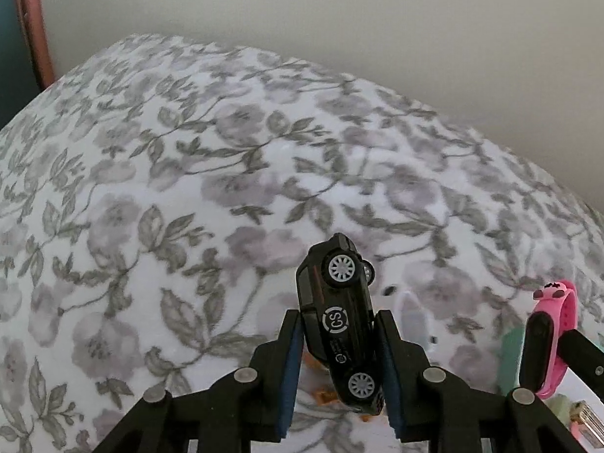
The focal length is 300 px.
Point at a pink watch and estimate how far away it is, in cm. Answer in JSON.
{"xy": [558, 320], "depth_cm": 11.6}
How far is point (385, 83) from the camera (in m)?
0.433
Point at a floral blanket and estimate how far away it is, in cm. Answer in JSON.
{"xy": [128, 238], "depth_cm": 22.9}
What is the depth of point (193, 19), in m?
0.443
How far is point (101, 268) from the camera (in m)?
0.209
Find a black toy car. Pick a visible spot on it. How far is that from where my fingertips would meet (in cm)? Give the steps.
Where the fingertips would meet: at (335, 320), depth ~ 13.1 cm
Black toy car: at (332, 278), depth ~ 11.3 cm
Ahead = object depth - fingertip depth = 11.3 - 13.1 = -1.8 cm
Right of the fingertips ~ -0.1 cm
Down from the fingertips ~ -2.1 cm
Distance = sqrt(ahead**2 + right**2 + down**2) = sqrt((-1.8)**2 + (-0.1)**2 + (-2.1)**2) = 2.8 cm
